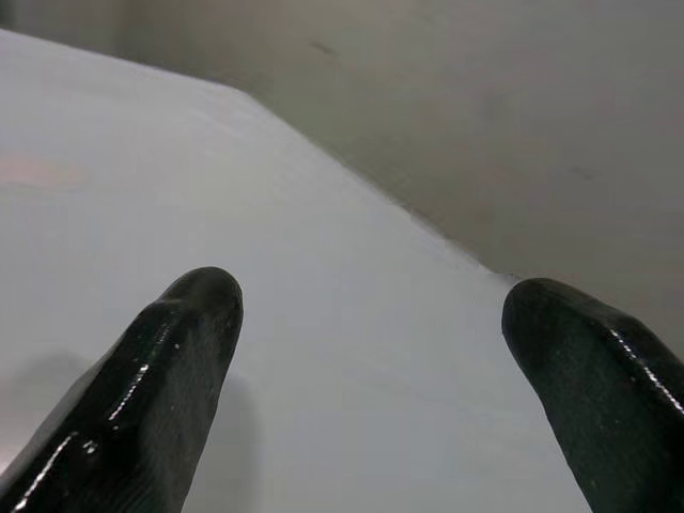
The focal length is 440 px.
I need to know which of the spot at 263,456 and the spot at 360,86 is farther from the camera. Tell me briefly.
=> The spot at 360,86 is the farther one.
What's the distance to the spot at 399,146 from the camera position? Tell me briefly.
=> I'd say 0.840 m.
Along the viewing direction, how far away is the spot at 545,112? Tell me briefly.
=> Looks like 0.783 m.
How far back from the lens is the spot at 158,324? Tell me briefly.
=> It's roughly 0.070 m from the lens.
Please tell me the depth of the spot at 351,367 as seen from the camera. Tell me briefly.
=> Maybe 0.212 m.
What's the camera's distance to the spot at 507,77? Tell me briefly.
=> Roughly 0.777 m.
Measure the straight-line distance from the spot at 399,146 to the spot at 545,112. Tell me briefly.
=> About 0.267 m, straight-line.
What is the distance between the spot at 507,77 and the spot at 263,456, measured point to point? Tell me briefly.
=> That's roughly 0.800 m.
